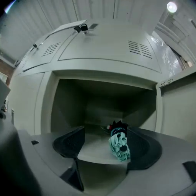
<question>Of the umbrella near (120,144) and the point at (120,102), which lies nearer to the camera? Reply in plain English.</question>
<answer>Of the two, the umbrella near (120,144) and the point at (120,102), the one nearest the camera is the umbrella near (120,144).</answer>
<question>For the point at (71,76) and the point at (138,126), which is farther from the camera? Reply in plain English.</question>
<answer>When the point at (71,76) and the point at (138,126) are compared by camera distance, the farther is the point at (138,126).</answer>
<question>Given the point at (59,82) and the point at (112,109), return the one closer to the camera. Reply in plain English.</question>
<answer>Between the point at (59,82) and the point at (112,109), the one closer to the camera is the point at (59,82).</answer>
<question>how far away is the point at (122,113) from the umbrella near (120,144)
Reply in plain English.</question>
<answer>The point at (122,113) lies at a distance from the umbrella near (120,144) of about 34.4cm.</answer>
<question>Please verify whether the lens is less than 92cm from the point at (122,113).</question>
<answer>Yes</answer>
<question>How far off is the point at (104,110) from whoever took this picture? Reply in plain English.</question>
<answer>The distance from the camera to the point at (104,110) is 45.6cm.</answer>
